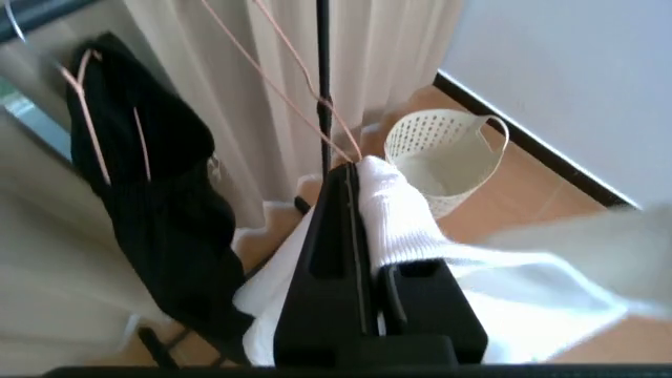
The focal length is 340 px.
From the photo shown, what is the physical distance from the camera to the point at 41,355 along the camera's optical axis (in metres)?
0.912

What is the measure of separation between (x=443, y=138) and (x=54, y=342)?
1.466 meters

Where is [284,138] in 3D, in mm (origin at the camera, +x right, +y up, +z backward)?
(-146, 154, -1034)

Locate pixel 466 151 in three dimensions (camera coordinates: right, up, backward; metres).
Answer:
(0.543, 0.152, -1.391)

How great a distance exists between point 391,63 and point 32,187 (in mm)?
1117

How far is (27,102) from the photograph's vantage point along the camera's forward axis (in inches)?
18.58

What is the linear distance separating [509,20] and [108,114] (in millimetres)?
1376

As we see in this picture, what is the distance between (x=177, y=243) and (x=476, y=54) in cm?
149.9

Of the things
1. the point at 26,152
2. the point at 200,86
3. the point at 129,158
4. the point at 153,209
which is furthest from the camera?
the point at 200,86

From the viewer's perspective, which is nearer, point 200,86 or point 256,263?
point 200,86

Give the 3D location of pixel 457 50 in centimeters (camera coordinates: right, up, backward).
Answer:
(56.1, 62.4, -154.2)

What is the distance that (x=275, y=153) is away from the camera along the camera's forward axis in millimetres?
1081

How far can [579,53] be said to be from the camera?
116.2 cm

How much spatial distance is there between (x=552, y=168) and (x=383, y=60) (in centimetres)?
93.7

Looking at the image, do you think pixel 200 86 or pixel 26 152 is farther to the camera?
pixel 200 86

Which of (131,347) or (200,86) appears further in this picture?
(131,347)

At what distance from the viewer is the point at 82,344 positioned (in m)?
1.019

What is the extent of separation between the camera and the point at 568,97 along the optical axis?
1.286m

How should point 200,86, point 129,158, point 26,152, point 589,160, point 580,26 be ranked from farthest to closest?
point 589,160
point 580,26
point 200,86
point 26,152
point 129,158

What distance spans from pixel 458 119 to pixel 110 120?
1.213 metres

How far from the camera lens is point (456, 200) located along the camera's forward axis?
1.200 metres

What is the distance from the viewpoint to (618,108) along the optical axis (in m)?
1.174

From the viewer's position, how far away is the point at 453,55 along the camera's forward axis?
1.576 metres
